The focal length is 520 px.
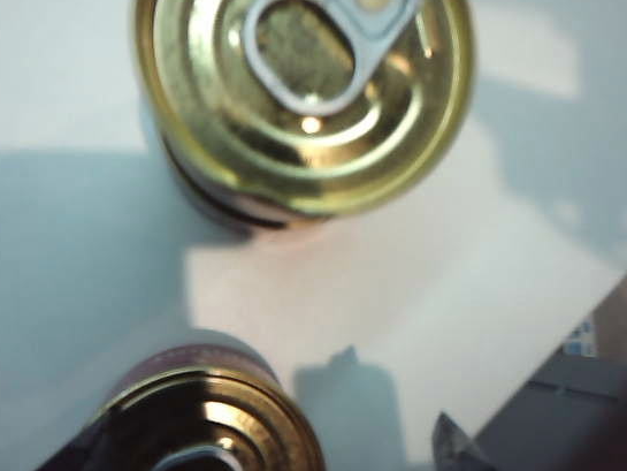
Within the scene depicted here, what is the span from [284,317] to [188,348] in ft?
0.091

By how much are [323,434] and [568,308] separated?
3.44 inches

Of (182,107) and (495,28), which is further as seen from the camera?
(495,28)

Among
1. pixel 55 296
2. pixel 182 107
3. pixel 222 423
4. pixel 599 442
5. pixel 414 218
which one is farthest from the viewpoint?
pixel 599 442

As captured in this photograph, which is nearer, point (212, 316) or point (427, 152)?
point (427, 152)

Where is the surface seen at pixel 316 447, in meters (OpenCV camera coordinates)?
(0.001, 0.045, 0.112)

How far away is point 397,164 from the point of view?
0.267ft

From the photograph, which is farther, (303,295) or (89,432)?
(303,295)

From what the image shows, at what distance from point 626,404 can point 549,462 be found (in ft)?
0.243

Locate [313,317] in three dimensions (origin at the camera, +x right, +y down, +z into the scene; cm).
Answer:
(0.0, 2.3, 14.8)

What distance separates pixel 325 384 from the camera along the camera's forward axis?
0.148 meters

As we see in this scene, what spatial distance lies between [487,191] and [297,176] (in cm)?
10.1

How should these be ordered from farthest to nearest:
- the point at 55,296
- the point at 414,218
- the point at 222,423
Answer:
1. the point at 414,218
2. the point at 55,296
3. the point at 222,423

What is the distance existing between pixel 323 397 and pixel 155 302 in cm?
5.3

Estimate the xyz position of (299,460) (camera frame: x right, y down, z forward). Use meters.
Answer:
(-0.003, 0.047, 0.110)

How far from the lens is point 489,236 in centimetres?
16.2

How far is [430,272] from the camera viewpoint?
0.157 meters

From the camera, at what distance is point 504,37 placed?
16.6cm

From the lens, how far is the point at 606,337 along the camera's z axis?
95.2 centimetres

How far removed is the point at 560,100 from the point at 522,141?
2.0cm

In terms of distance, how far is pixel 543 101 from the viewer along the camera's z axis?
16.8cm

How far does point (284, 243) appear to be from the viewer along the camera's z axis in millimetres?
147

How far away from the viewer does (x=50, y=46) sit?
0.135m
